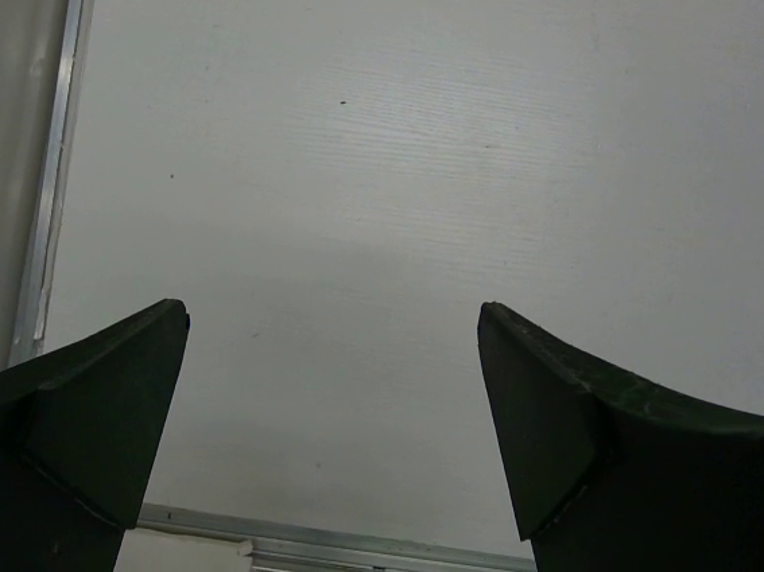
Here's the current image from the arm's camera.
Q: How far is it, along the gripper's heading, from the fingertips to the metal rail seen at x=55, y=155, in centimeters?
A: 22.7 cm in the pointing direction.
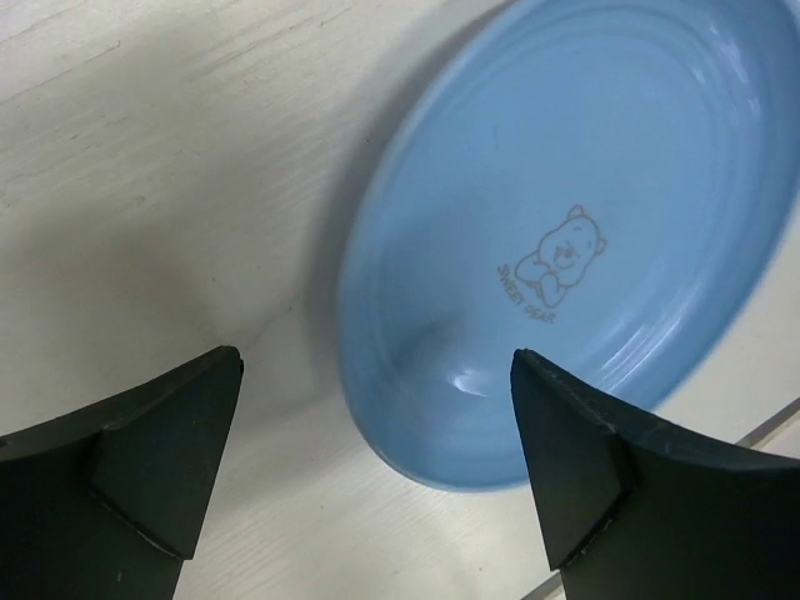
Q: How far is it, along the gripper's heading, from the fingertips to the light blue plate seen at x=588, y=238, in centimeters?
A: 6.5 cm in the pointing direction.
